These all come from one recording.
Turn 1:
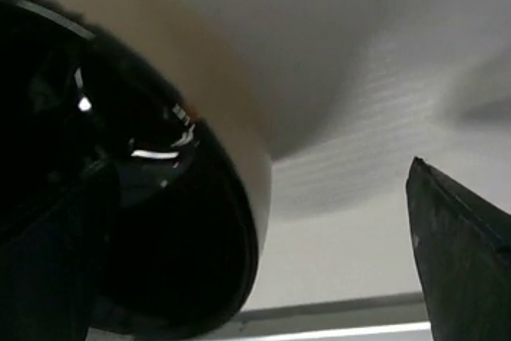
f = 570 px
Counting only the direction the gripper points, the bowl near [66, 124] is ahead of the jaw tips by 1.3 inches.
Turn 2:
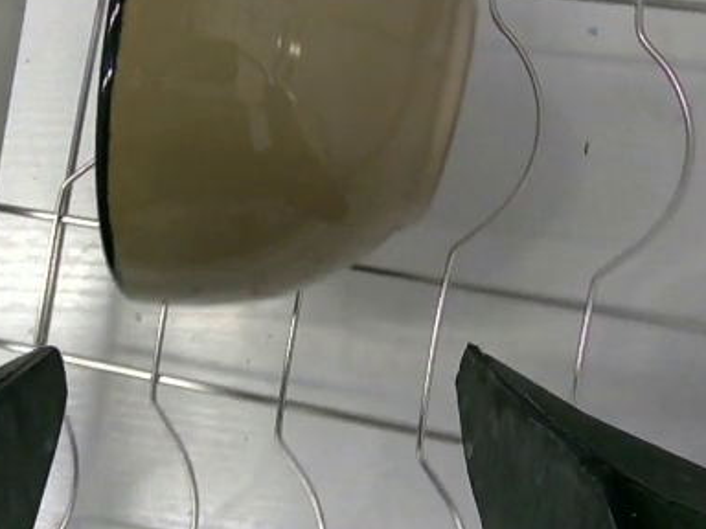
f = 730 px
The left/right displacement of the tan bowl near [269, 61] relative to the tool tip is 0.1 inches right.
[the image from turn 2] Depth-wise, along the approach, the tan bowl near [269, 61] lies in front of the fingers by 0.7 inches.
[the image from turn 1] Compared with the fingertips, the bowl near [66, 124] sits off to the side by 2.6 inches left.
